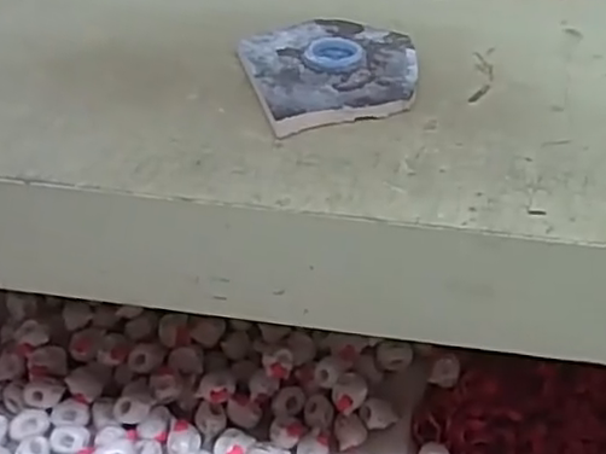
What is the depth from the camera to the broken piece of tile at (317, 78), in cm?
37.4
